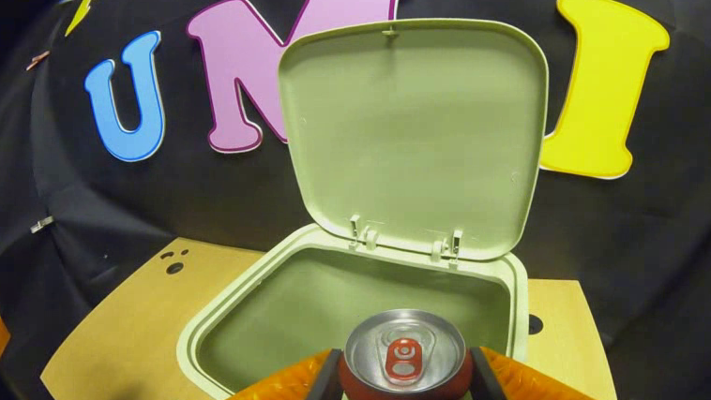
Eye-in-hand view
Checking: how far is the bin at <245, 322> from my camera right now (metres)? Around 0.215 metres.
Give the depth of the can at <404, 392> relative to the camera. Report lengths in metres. Around 0.090 metres.
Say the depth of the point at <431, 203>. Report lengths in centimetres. Around 21.7 centimetres.
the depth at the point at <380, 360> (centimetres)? Around 10.6 centimetres.
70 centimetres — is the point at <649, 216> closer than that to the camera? Yes.
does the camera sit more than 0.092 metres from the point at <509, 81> Yes.
